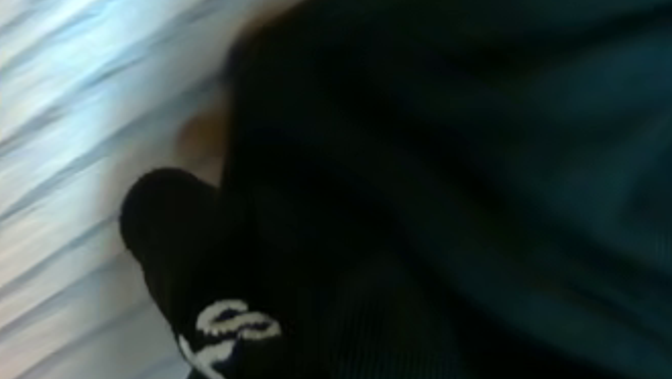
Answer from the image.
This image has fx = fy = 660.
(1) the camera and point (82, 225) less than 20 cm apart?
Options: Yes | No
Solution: Yes
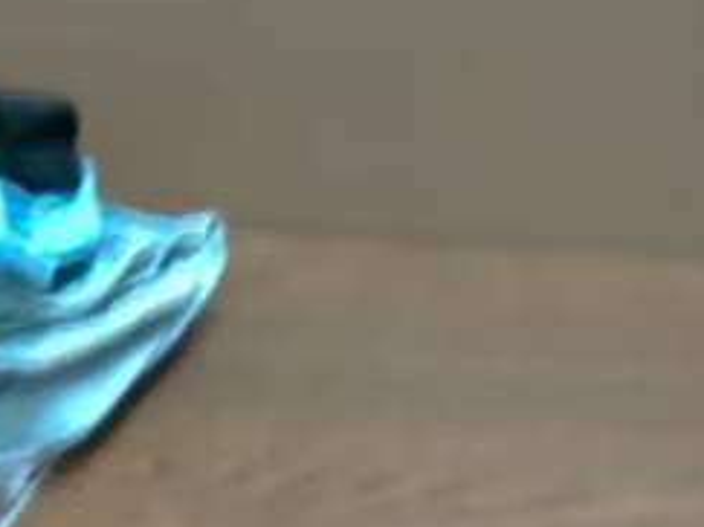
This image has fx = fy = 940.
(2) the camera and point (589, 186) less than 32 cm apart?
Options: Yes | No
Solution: No
